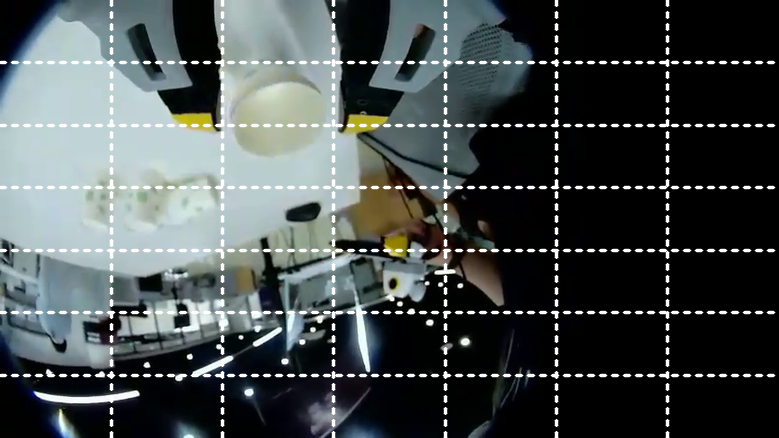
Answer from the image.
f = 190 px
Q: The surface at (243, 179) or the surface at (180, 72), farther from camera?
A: That's the surface at (243, 179).
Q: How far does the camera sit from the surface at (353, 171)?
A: Roughly 39.1 cm.
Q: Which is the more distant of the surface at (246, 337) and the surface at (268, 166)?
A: That would be the surface at (246, 337).
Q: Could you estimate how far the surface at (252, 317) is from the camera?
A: Maybe 510.8 cm.
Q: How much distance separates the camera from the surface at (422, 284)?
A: About 27.5 cm.
